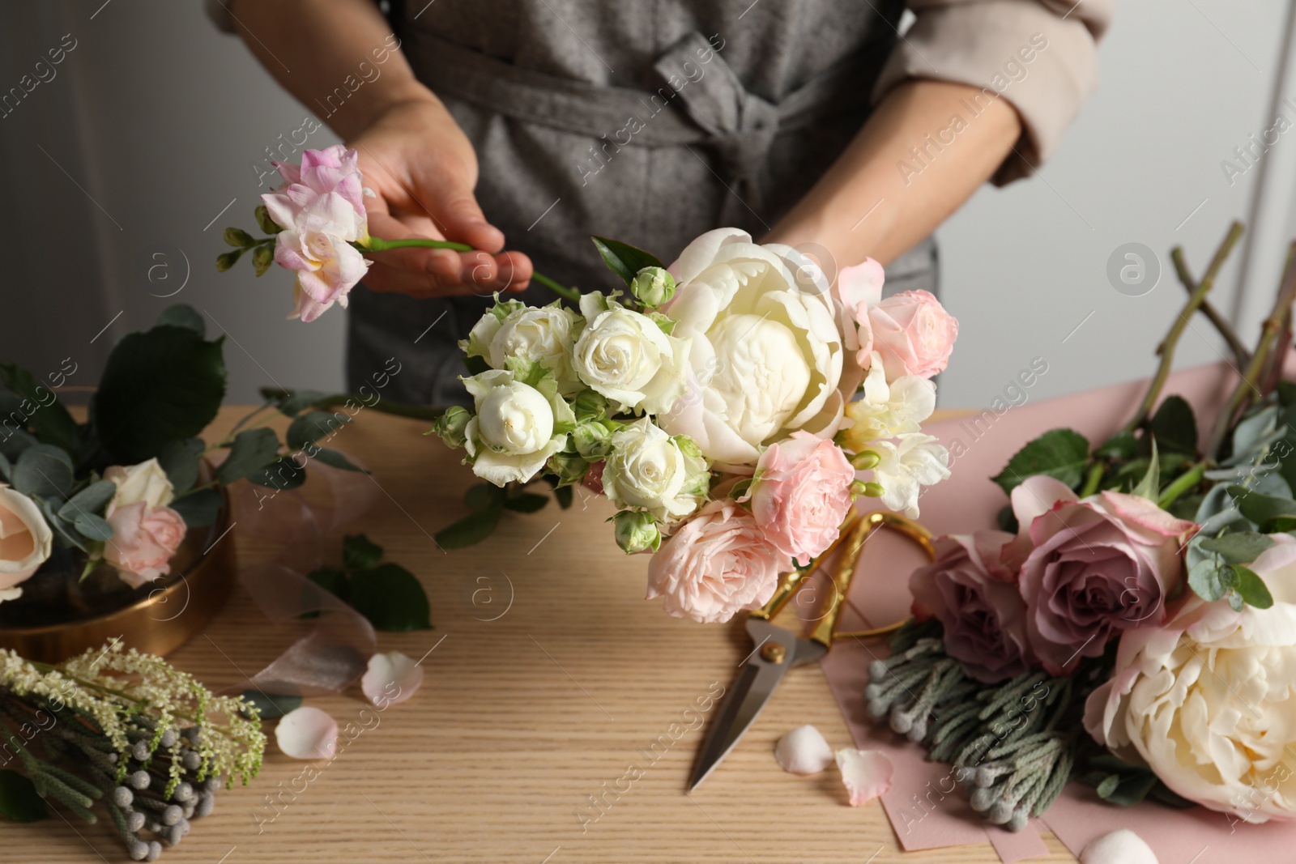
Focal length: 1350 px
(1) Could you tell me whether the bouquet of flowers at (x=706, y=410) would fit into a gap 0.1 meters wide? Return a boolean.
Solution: false
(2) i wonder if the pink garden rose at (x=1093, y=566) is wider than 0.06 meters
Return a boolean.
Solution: true
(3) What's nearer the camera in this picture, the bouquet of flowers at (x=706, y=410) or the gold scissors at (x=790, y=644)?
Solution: the bouquet of flowers
